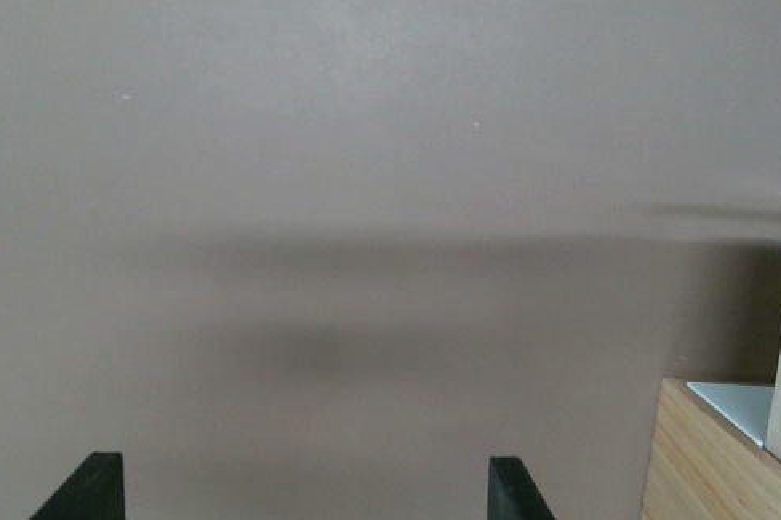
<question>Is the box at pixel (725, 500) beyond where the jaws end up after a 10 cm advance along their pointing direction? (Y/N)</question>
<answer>Y</answer>
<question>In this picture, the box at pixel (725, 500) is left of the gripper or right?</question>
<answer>right</answer>
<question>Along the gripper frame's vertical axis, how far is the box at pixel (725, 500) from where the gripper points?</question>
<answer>down by 14.7 cm</answer>
